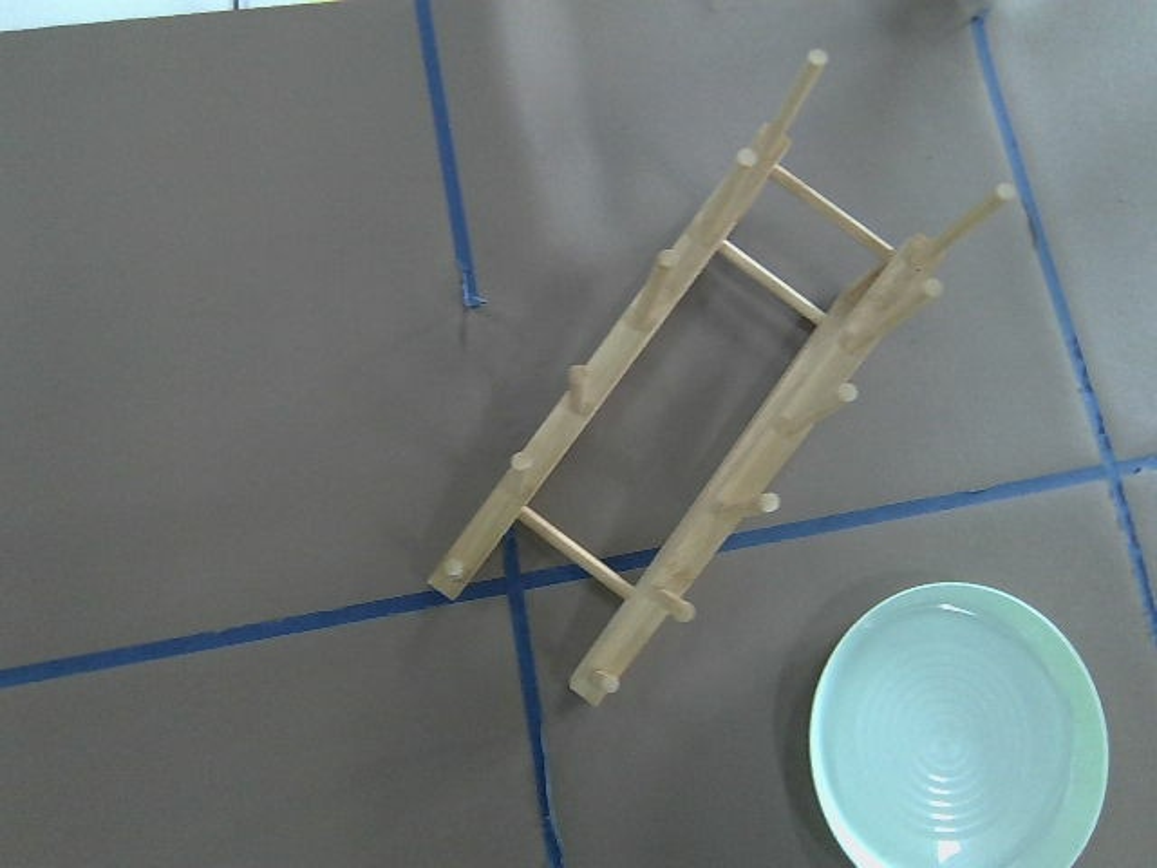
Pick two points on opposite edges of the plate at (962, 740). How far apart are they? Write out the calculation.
Physical size ≈ 18.4 cm
Opposite edges: (810, 725), (1105, 725)
Size in pixels = 1105 - 810 = 295 px
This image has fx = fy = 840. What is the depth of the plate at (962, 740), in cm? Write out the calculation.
Distance from the camera = focal length * physical size / size in pixels = 840 * 18.4 / 295 = 52.4 cm
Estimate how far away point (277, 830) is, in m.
0.456
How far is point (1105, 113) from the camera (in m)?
0.616
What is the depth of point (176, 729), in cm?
46.0
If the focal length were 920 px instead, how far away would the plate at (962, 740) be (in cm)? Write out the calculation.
Distance from the camera = focal length * physical size / size in pixels = 920 * 18.4 / 295 = 57.4 cm
